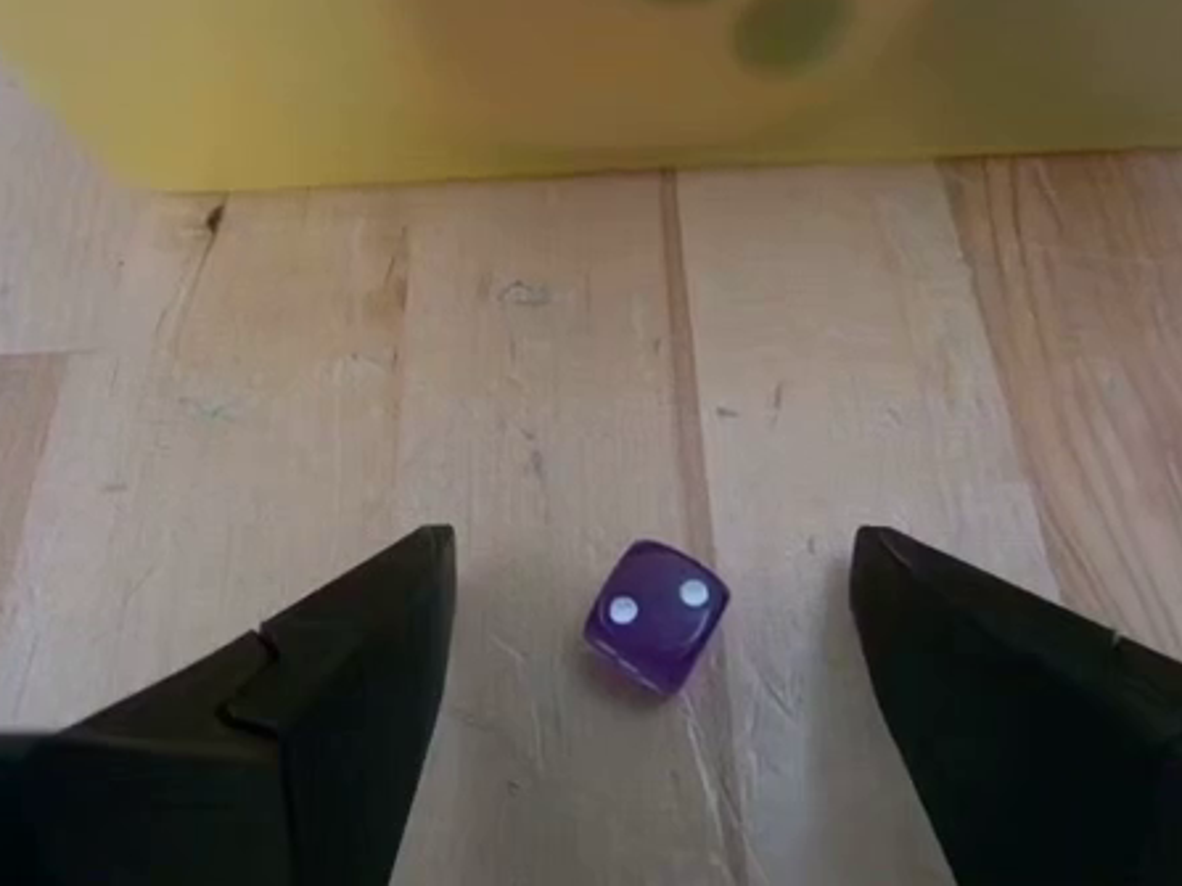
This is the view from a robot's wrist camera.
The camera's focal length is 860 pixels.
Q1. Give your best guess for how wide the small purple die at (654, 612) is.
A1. 1.4 centimetres

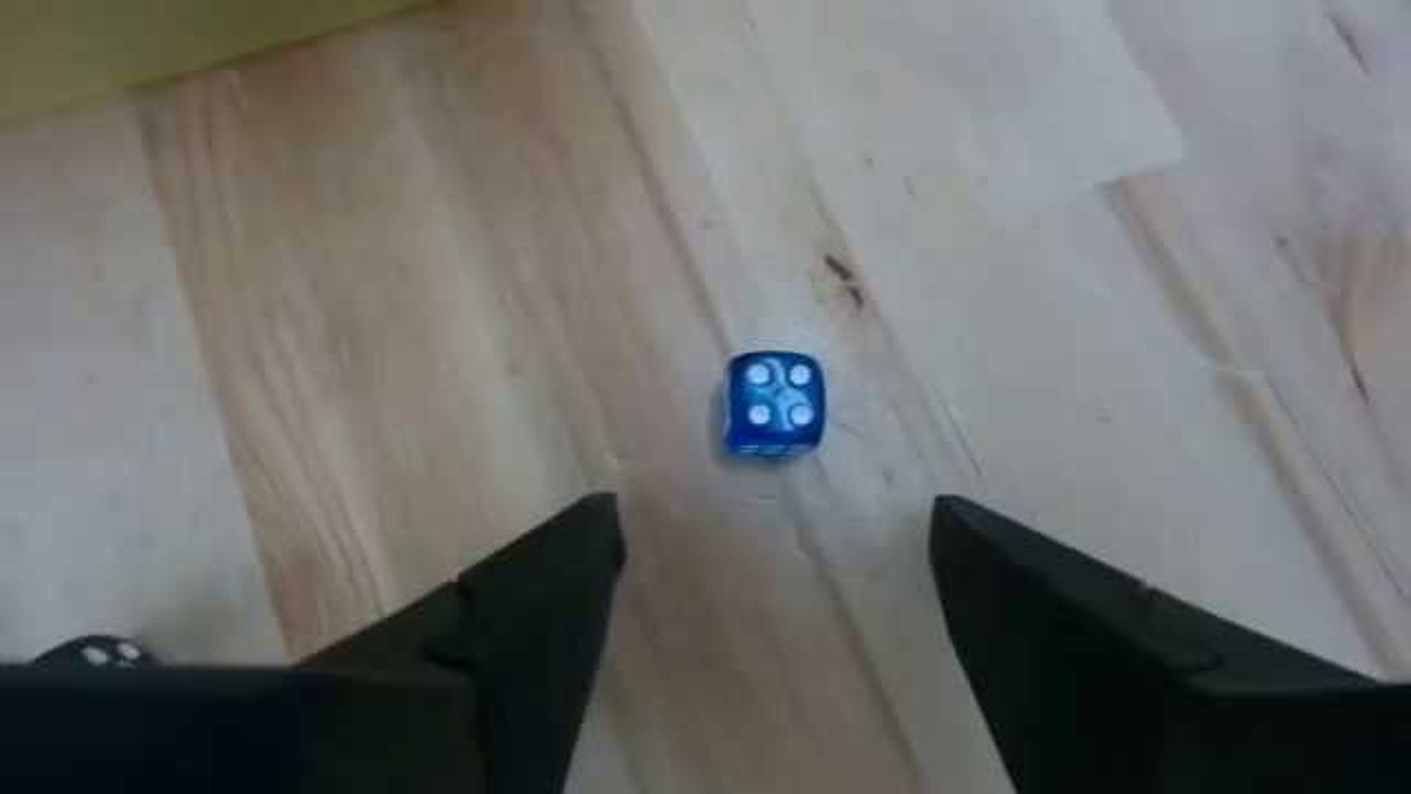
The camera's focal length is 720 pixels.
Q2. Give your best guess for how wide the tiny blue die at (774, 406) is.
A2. 1.5 centimetres

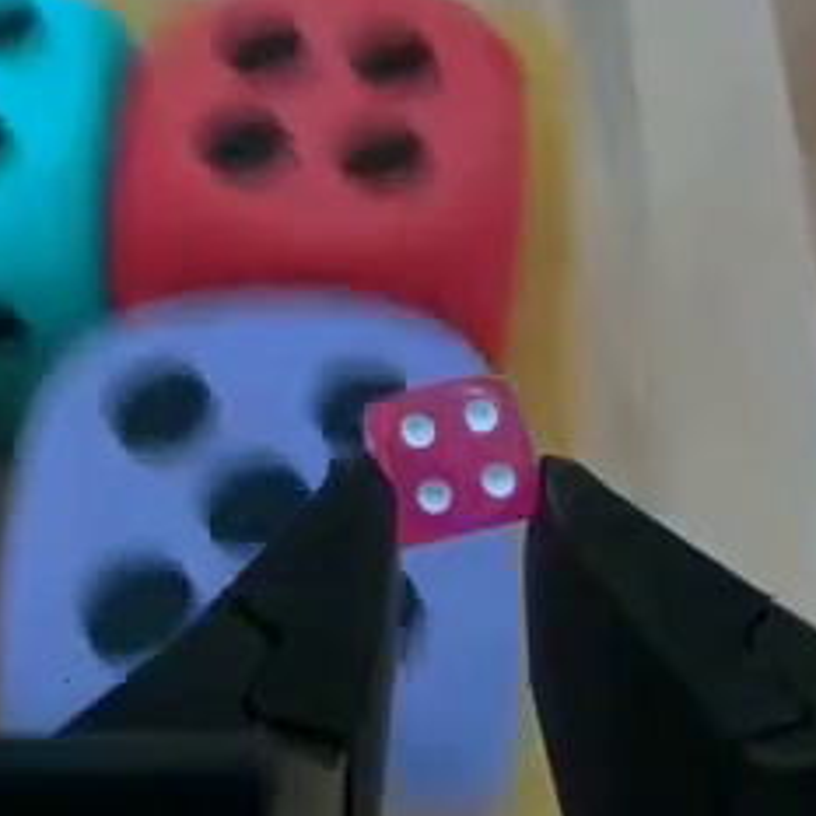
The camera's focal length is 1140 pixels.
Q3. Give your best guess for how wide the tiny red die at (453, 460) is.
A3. 1.3 centimetres

